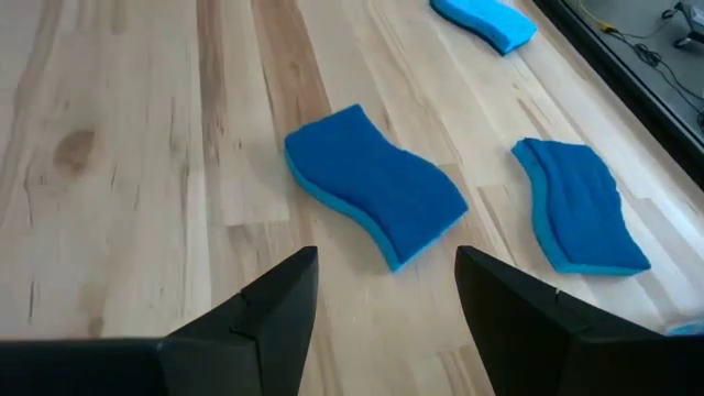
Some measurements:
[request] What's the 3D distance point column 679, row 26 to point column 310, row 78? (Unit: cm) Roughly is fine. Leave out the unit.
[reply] 413
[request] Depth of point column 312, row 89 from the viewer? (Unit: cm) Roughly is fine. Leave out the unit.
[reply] 27
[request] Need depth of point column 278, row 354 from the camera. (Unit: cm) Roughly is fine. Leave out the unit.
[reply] 7
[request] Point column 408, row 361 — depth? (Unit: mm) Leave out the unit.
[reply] 172
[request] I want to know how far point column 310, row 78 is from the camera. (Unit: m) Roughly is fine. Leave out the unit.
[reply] 0.27
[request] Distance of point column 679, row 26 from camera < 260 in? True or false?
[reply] True
